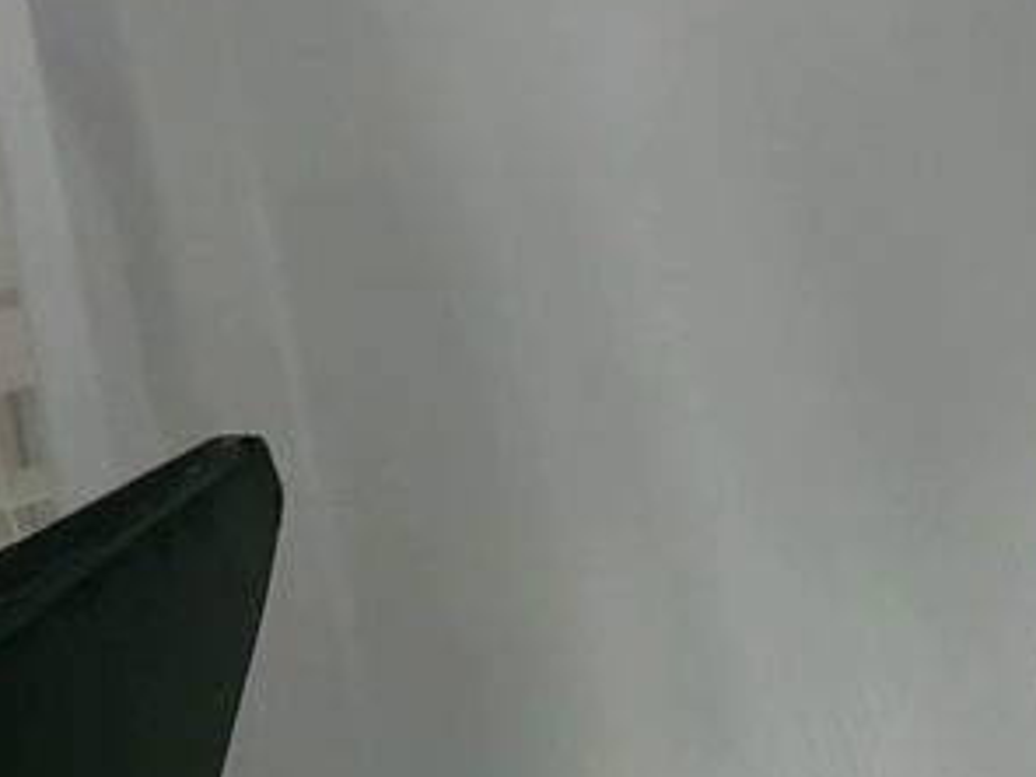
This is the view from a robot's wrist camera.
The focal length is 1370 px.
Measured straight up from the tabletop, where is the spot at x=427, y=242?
Approx. 0.0 centimetres
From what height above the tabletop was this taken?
Approx. 44.6 centimetres
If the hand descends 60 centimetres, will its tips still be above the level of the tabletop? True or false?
False
